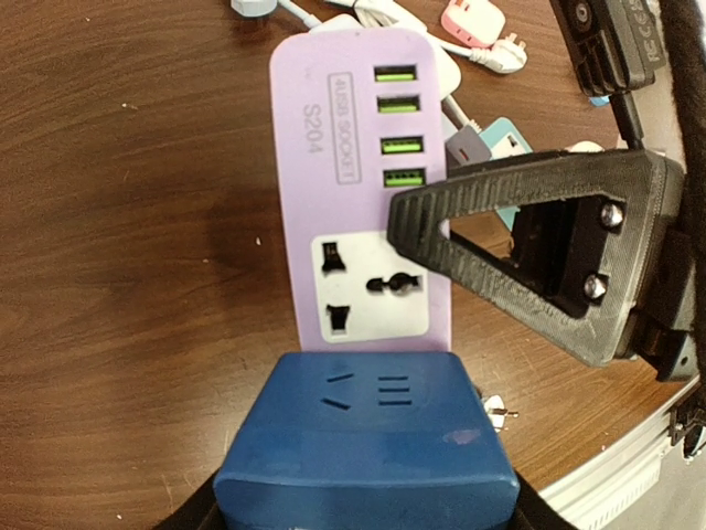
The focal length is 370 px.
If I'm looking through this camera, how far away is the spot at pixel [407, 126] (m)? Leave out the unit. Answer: 0.100
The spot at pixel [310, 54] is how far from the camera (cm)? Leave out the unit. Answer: 9.4
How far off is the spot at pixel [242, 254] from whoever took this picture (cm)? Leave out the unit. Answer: 24.4
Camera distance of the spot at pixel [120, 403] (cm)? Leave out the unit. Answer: 21.5
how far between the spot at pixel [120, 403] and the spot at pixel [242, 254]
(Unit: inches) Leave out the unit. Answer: 5.6
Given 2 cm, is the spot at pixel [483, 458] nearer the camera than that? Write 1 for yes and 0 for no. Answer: 0
